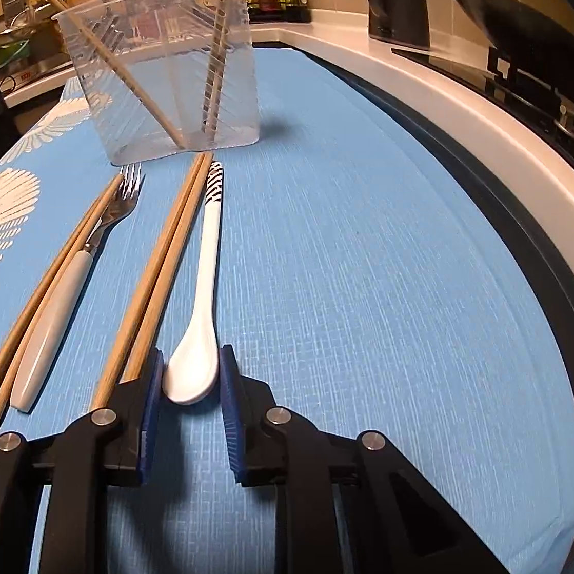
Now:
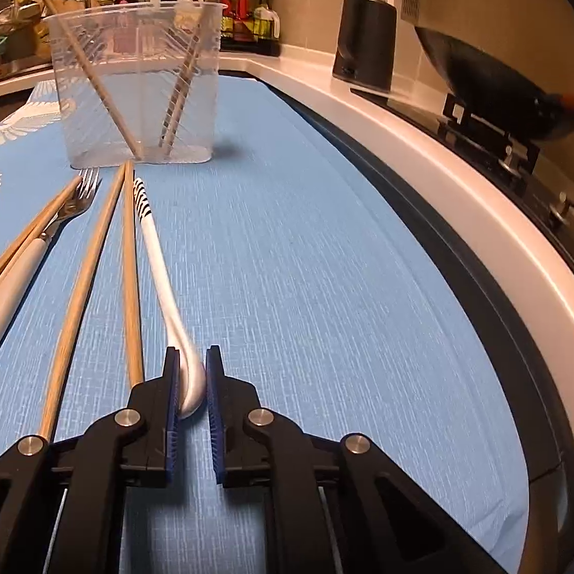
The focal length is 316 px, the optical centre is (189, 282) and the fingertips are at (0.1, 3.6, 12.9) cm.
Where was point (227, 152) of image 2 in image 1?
[276, 130]
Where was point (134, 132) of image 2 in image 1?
[172, 119]
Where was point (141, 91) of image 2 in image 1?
[172, 75]
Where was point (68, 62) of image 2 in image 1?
[89, 57]
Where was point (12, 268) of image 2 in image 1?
[57, 285]
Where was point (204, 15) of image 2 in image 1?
out of view
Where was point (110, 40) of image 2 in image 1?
[131, 27]
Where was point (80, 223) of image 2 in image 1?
[126, 228]
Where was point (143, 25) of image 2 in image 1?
[163, 9]
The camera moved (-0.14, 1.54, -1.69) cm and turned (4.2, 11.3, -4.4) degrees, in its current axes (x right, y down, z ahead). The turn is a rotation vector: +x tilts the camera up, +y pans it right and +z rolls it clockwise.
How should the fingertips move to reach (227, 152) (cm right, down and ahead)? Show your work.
Match in image 1: (276, 130)
Lens distortion: too large to triangulate
Depth ≈ 29.8 cm
Right of the camera ≈ 3.8 cm
Down from the camera ≈ -13.1 cm
Offset = (right, down, depth) - fingertips = (3.8, -13.1, 29.8) - (0.1, 3.6, 12.9) = (3.7, -16.7, 16.9) cm
Between the fingers? no
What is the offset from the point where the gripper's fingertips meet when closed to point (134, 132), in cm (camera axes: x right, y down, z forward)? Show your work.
Match in image 1: (172, 119)
Lens distortion: too large to triangulate
Depth ≈ 26.3 cm
Right of the camera ≈ -5.1 cm
Down from the camera ≈ -13.8 cm
Offset = (right, down, depth) - fingertips = (-5.1, -13.8, 26.3) - (0.1, 3.6, 12.9) = (-5.2, -17.4, 13.4) cm
Between the fingers? no
